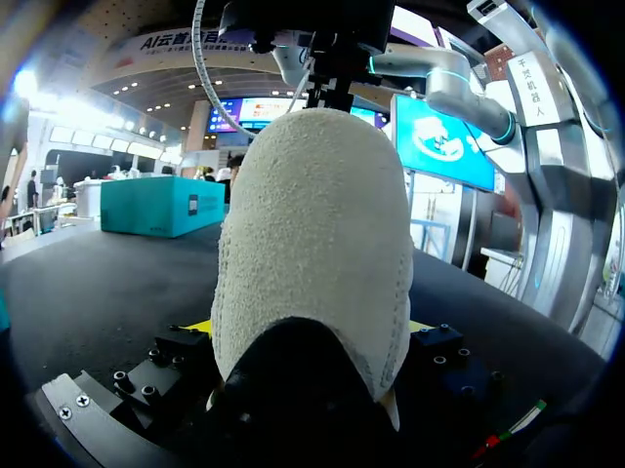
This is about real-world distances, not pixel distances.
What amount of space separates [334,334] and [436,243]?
316.3cm

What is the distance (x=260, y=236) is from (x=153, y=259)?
30.2 centimetres

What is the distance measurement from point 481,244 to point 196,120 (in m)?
7.98

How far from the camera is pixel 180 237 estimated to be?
0.41 m

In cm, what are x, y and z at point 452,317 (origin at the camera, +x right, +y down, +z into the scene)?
(15.9, 8.8, 18.0)

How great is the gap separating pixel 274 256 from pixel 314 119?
0.05 m

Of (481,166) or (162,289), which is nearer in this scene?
(162,289)

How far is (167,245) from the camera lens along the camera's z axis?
33.9cm

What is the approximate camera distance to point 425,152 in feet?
4.42

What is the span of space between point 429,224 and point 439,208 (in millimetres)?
1173

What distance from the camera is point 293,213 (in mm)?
63

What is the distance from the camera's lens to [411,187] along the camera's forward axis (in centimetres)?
148.1

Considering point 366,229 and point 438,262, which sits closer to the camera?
point 366,229

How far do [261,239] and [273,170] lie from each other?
0.94 inches

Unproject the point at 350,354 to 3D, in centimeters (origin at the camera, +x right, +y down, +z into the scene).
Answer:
(1.2, 3.4, 5.4)

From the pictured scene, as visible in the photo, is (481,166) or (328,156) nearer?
(328,156)

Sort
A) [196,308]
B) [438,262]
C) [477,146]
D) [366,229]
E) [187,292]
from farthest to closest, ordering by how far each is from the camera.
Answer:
[477,146], [438,262], [187,292], [196,308], [366,229]

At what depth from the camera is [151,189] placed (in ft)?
1.18

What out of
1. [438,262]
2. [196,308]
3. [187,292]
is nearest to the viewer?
[196,308]

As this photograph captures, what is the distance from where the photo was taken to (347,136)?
0.07m

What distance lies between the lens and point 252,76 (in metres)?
5.22

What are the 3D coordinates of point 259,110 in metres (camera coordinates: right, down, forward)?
(-1.848, -4.599, 6.215)

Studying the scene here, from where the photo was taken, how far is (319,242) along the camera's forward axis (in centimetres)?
6.1
